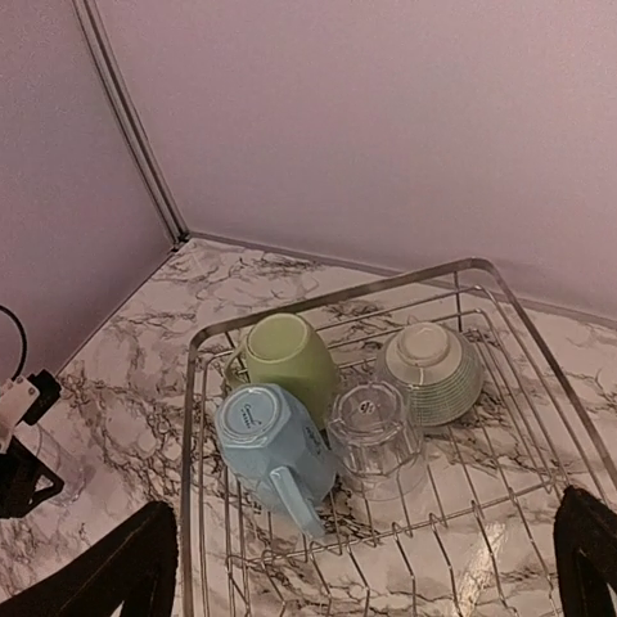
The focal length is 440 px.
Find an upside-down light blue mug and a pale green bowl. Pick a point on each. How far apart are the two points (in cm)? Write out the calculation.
Upside-down light blue mug: pixel (268, 444), depth ≈ 29.4 cm
Pale green bowl: pixel (432, 370), depth ≈ 38.8 cm
Offset in the image plane ≈ 13.4 cm
Depth offset = 38.8 - 29.4 = 9.4 cm
Distance = √(offset in the image plane² + depth offset²) = √(13.4² + 9.4²) = 16.4 cm
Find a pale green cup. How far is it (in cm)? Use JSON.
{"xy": [286, 361], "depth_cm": 35.6}
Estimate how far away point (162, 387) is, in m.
0.53
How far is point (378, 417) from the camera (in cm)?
32.4
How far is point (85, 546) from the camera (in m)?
0.37
